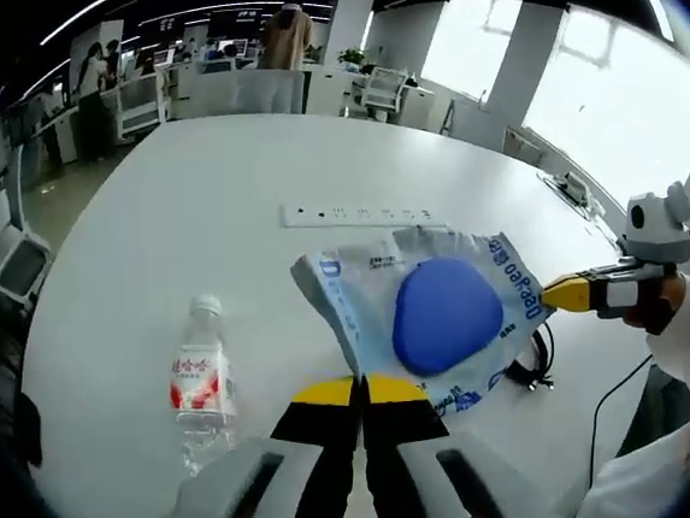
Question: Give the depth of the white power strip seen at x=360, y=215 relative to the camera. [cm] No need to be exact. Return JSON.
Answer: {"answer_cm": 41}

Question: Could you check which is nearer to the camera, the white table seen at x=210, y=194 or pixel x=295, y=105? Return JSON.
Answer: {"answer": "white table seen at x=210, y=194"}

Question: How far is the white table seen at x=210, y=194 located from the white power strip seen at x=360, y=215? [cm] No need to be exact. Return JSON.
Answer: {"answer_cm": 26}

